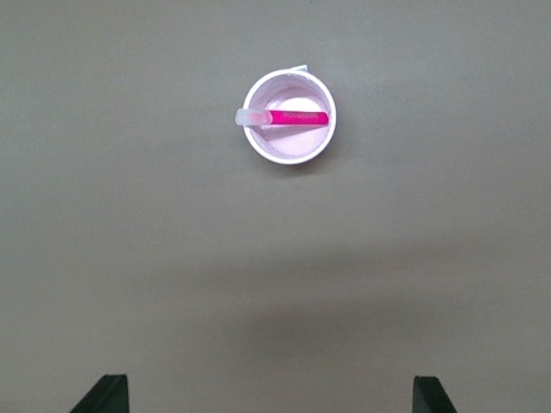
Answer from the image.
[request] What depth would a depth sensor at the camera report for the point at (71, 382), in centimetres?
[reply] 61.7cm.
[request] What's the depth of the point at (117, 189) in this frame, in centimetres?
[reply] 58.1cm.
[request] i need the depth for the point at (234, 71)
In centimetres, please.
[reply] 55.1cm.
[request] i need the depth for the point at (498, 5)
In centimetres, please.
[reply] 51.4cm.
